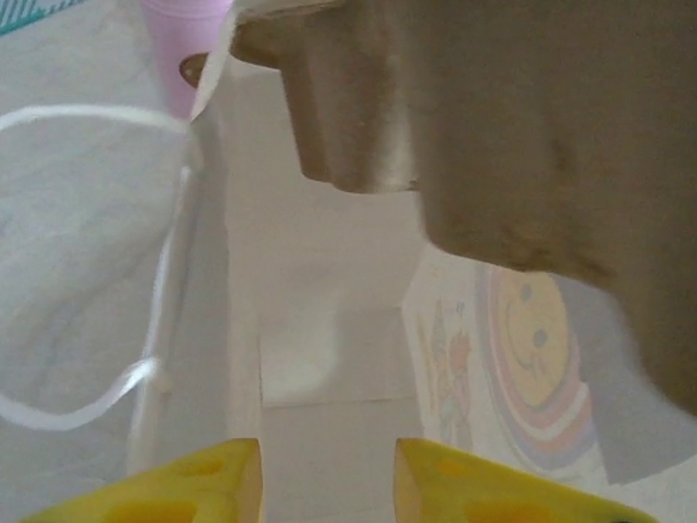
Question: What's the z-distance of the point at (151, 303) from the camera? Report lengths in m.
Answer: about 0.418 meters

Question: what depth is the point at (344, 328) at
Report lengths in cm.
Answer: about 39.8 centimeters

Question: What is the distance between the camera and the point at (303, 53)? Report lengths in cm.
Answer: about 13.0 centimeters

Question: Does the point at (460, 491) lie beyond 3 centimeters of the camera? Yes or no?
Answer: yes

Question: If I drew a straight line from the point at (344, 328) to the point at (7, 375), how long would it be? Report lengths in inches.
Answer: about 9.6 inches

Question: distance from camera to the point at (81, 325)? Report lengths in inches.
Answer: about 16.0 inches

